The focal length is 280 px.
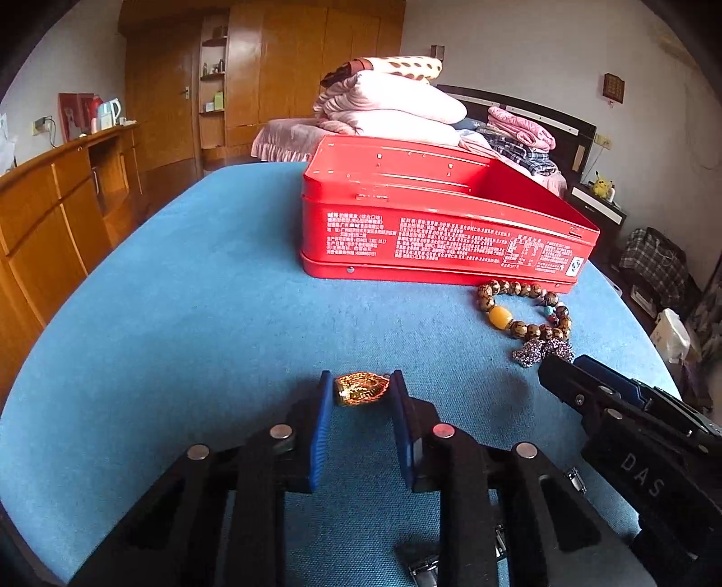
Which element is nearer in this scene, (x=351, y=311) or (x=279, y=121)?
(x=351, y=311)

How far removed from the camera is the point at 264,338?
0.142 m

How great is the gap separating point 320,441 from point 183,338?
4.29 inches

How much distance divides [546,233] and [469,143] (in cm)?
143.8

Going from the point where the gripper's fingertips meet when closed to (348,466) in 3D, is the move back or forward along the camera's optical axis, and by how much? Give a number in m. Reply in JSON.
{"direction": "back", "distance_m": 0.033}

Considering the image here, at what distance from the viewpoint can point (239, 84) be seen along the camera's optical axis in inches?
82.48

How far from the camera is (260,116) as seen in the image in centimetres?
250.1

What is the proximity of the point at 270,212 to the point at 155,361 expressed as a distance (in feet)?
0.613

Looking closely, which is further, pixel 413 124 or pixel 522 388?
pixel 413 124

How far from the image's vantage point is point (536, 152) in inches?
50.18

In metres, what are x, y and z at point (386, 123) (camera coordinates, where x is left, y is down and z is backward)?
(-0.107, -0.779, -0.984)

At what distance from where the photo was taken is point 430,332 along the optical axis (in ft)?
0.511

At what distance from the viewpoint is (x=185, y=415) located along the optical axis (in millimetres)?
102

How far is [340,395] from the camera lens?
0.114 metres

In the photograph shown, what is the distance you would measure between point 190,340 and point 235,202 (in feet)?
0.675

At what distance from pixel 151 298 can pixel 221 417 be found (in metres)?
0.112

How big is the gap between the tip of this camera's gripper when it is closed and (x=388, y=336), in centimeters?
3.2

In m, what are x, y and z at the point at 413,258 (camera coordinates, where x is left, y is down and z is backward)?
(-0.034, -0.032, -0.176)

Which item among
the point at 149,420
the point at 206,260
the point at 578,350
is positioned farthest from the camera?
the point at 206,260

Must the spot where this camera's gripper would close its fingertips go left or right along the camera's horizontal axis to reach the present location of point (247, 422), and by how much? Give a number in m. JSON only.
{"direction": "left", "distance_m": 0.049}

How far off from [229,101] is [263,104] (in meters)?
0.409

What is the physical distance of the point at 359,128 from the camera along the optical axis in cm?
97.3

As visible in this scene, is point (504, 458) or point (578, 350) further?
point (578, 350)

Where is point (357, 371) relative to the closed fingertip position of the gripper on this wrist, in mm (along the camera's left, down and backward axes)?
(2, -4, -2)

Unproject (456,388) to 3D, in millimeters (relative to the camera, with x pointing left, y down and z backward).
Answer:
(-48, 40, -129)

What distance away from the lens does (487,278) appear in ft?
0.621

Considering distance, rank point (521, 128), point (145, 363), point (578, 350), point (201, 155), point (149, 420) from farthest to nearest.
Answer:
point (201, 155) → point (521, 128) → point (578, 350) → point (145, 363) → point (149, 420)
